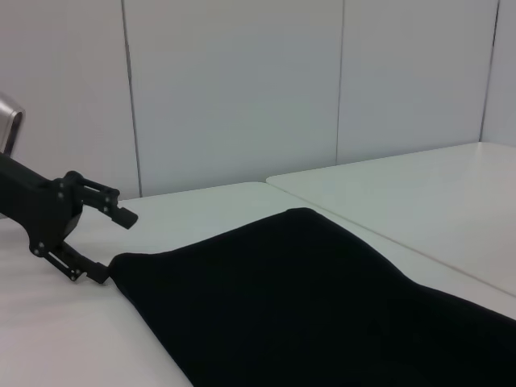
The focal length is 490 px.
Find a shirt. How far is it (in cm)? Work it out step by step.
Location: (322, 299)
Edge pixels: (126, 297), (456, 297)
Span in pixels = 456 − 126 = 330 px
Real span ≈ 30.4 cm
Distance = focal length × real span / span in pixels = 490 × 30.4 / 330 = 45.1 cm
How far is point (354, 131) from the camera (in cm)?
97.1
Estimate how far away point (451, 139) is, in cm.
110.3
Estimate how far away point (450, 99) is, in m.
1.063
